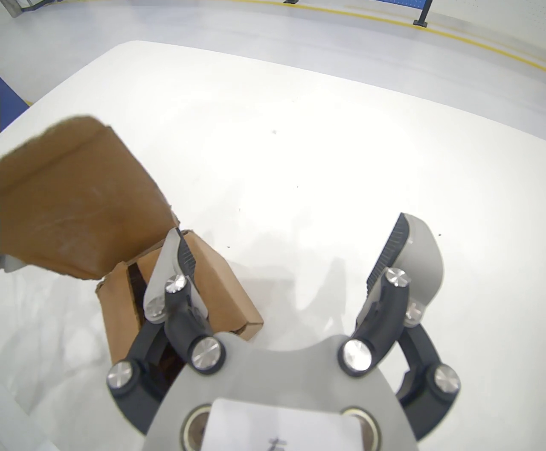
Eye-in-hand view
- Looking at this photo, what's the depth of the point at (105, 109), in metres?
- 0.346 metres from the camera.
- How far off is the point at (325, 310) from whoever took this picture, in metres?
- Maybe 0.193 metres.
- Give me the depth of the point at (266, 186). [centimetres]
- Maybe 26.2 centimetres.
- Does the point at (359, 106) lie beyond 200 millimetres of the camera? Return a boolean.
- True
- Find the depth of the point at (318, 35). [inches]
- Approximately 73.7 inches.
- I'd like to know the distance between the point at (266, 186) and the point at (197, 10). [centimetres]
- ~331.7 centimetres
